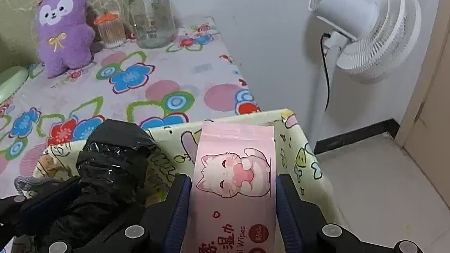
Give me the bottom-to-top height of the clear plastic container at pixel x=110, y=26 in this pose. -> 0.079 meters
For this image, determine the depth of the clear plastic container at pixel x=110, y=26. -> 0.496 meters
